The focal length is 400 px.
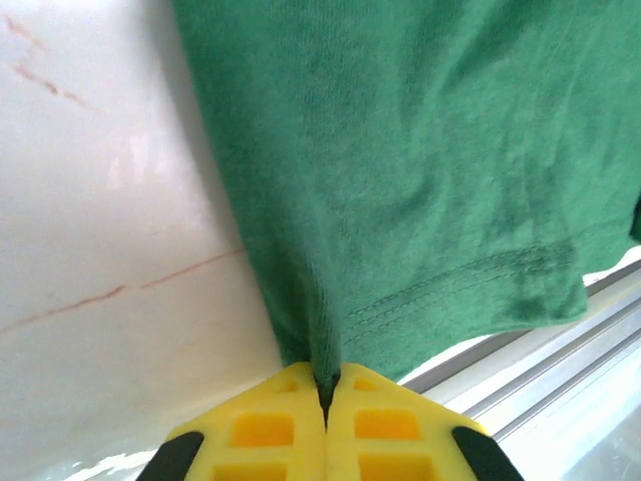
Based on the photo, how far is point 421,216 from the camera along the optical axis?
0.341ft

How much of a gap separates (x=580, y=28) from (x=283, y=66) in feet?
0.316

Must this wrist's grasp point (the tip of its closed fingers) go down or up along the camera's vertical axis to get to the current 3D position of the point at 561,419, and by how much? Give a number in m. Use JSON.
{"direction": "down", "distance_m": 0.073}

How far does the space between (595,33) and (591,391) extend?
0.731 ft

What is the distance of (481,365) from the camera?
16.3cm

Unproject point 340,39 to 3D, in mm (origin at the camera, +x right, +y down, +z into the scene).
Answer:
(4, -39, 77)

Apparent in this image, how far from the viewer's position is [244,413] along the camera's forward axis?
7.0 cm

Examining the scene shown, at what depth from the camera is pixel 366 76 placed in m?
0.083

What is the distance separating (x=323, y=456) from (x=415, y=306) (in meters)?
0.064

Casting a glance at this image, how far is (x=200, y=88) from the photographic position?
6.9 centimetres

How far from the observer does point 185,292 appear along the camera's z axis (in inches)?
3.09

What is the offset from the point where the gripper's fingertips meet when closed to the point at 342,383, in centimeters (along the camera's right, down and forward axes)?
(0.3, -0.6, -1.4)

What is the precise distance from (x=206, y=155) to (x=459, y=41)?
2.59 inches

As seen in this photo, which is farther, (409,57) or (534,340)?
(534,340)

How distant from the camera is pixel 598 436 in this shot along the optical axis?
288 millimetres

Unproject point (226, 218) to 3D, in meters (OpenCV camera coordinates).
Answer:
(-0.019, -0.004, 0.078)

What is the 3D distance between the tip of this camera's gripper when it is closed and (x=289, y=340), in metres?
0.014

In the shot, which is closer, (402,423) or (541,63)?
(402,423)

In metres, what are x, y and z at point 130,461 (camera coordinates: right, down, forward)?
(-0.041, 0.048, 0.085)

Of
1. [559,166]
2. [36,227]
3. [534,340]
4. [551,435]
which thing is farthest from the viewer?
[551,435]

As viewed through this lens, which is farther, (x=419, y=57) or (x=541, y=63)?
(x=541, y=63)

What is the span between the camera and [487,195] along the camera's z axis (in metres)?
0.117

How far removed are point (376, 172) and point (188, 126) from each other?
4.4 centimetres

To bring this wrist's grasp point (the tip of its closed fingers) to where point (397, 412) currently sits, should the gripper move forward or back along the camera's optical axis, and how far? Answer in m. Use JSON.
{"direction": "back", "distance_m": 0.023}

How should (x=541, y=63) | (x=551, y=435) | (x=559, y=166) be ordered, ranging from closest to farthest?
(x=541, y=63) → (x=559, y=166) → (x=551, y=435)

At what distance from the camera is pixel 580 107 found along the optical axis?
5.08 inches

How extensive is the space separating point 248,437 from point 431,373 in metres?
0.099
